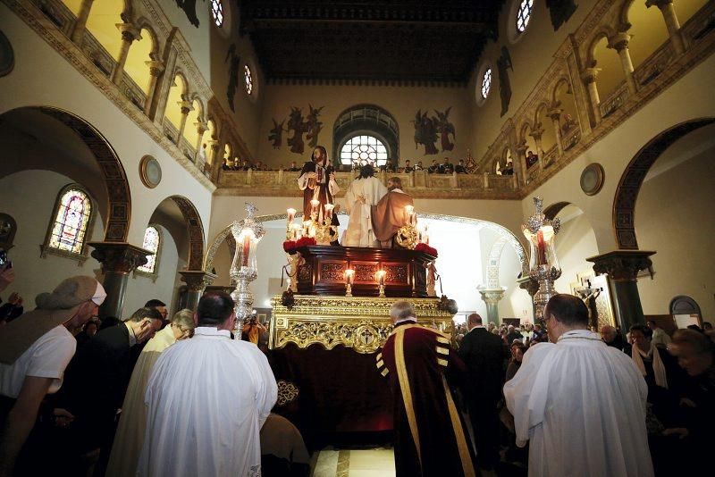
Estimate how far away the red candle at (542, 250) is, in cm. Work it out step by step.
Opposite edges: (540, 230), (542, 265)
Physical span ≈ 36.0 cm
Span in pixels = sqrt((542 - 540)^2 + (265 - 230)^2) = 35 px
Focal length ≈ 340 px
Distance from the camera = focal length * physical span / span in pixels = 340 * 36.0 / 35 = 349.7 cm
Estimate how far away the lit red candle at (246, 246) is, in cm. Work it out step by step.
Opposite edges: (248, 229), (244, 267)
Physical span ≈ 38.8 cm
Span in pixels = sqrt((248 - 244)^2 + (267 - 229)^2) = 38 px
Distance from the camera = focal length * physical span / span in pixels = 340 * 38.8 / 38 = 347.2 cm
